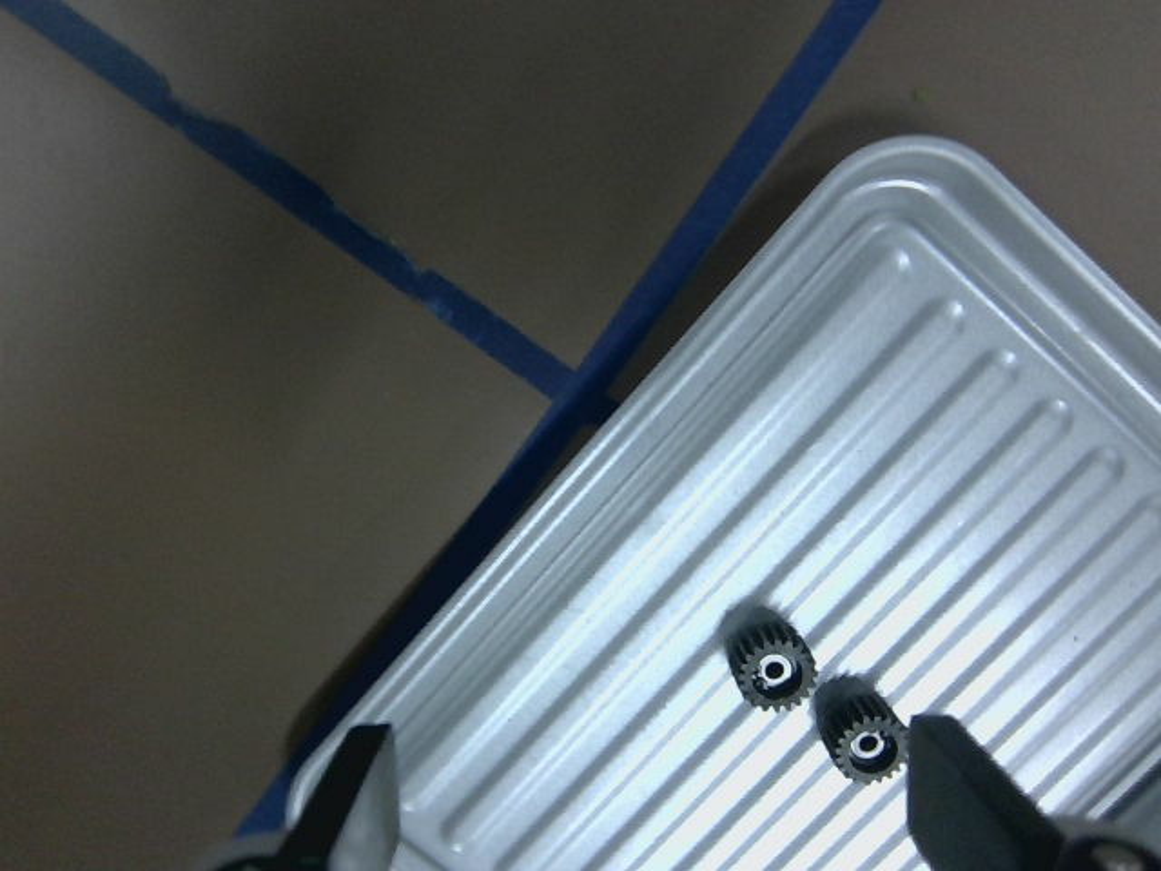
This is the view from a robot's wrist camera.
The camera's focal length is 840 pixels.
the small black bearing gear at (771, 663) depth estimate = 23 centimetres.
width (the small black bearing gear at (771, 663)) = 2 centimetres.
